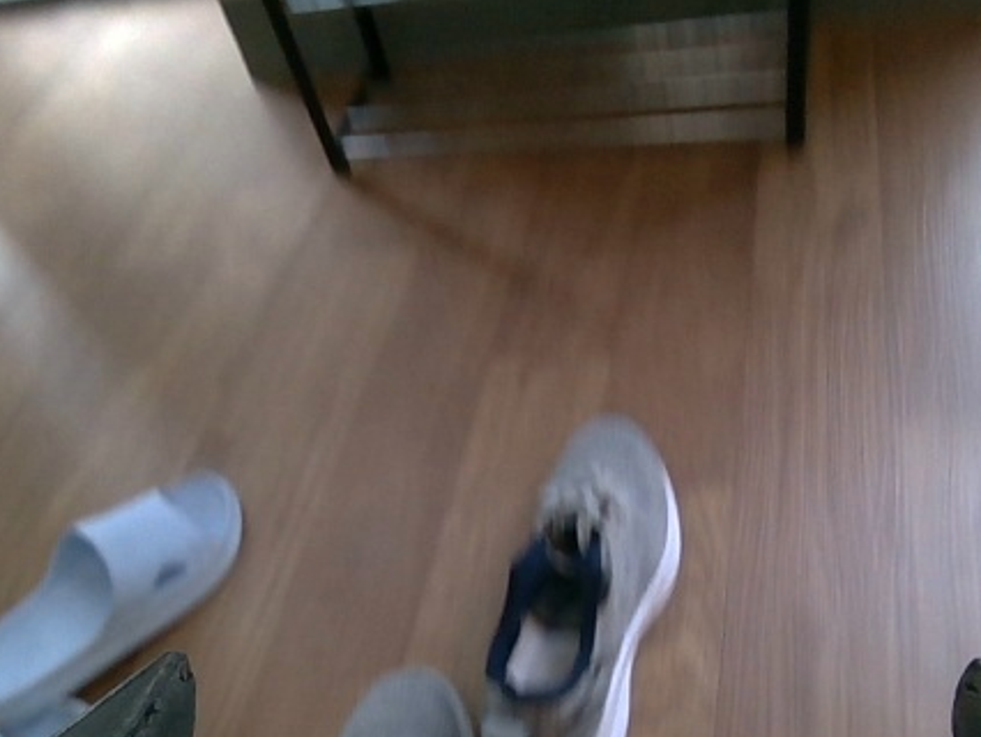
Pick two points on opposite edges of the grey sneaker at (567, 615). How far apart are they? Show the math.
Actual span ≈ 8.4 cm
Edge pixels: (508, 597), (640, 637)
Span in pixels = sqrt((640 - 508)^2 + (637 - 597)^2) = 138 px
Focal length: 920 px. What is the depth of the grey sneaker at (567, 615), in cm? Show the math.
Depth = focal length * actual span / span in pixels = 920 * 8.4 / 138 = 56.0 cm
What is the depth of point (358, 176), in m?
1.009
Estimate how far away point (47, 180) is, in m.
1.161
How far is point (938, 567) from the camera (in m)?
0.581
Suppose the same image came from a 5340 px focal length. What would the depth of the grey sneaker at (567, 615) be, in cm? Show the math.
Depth = focal length * actual span / span in pixels = 5340 * 8.4 / 138 = 325.0 cm
